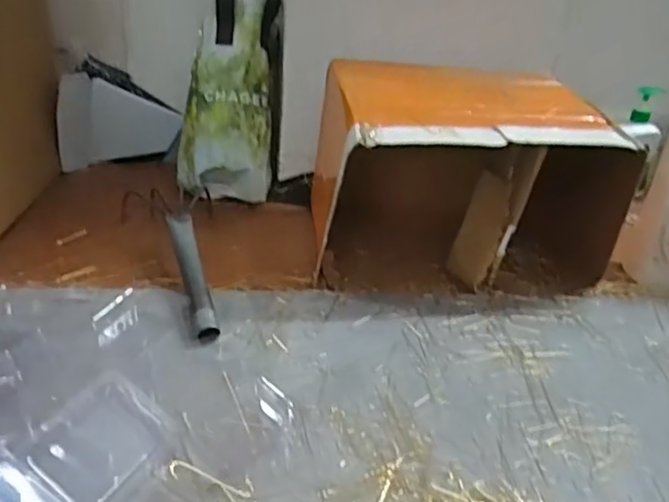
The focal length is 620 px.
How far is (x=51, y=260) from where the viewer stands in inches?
29.33

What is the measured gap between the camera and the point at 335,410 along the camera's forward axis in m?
0.551

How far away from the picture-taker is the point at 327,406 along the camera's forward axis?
556mm

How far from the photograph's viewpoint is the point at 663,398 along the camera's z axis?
2.053 ft

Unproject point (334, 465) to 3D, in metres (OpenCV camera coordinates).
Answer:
(0.000, 0.172, 0.499)

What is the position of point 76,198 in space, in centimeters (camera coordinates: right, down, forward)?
(-37.5, -7.6, 89.8)

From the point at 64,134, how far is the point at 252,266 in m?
0.413

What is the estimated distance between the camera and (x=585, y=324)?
72.9 cm

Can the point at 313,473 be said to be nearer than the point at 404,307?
Yes

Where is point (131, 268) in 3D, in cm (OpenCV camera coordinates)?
(-24.5, 2.1, 74.5)

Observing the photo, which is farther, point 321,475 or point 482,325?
point 482,325

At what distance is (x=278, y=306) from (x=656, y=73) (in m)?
0.850

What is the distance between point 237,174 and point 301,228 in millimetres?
124

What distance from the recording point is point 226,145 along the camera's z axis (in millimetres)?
873

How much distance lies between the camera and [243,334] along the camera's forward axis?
24.82 inches

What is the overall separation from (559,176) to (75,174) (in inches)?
28.09

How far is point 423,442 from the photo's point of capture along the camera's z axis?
1.730ft

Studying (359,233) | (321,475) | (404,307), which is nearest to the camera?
(321,475)

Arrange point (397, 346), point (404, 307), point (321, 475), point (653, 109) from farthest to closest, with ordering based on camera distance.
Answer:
point (653, 109), point (404, 307), point (397, 346), point (321, 475)

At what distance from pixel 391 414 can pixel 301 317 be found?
0.530 feet

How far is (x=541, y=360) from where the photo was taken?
65.3 cm

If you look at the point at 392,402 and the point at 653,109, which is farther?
the point at 653,109

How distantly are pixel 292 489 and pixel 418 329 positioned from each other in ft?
0.842
